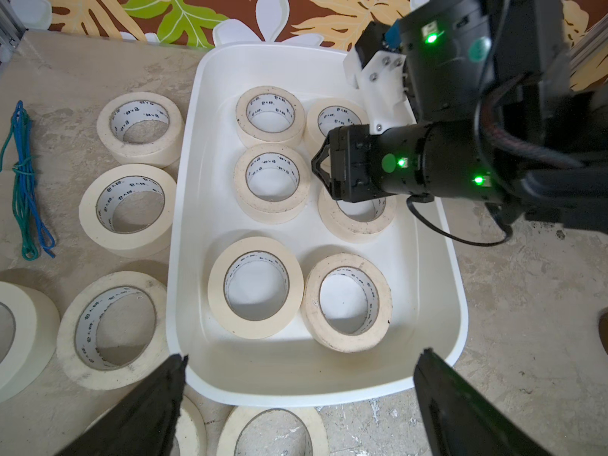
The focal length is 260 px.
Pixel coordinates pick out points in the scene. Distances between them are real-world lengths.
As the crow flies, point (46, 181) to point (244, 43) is 34.2 centimeters.
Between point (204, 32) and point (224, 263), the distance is 46.8 centimeters.
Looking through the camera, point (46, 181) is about 36.0 centimeters away.
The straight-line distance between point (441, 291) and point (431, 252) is 4.9 centimeters.
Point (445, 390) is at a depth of 8.0 centimeters.
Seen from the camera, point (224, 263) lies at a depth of 31.5 centimeters.
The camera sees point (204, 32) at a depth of 51.3 centimeters.
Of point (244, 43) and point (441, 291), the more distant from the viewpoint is point (244, 43).
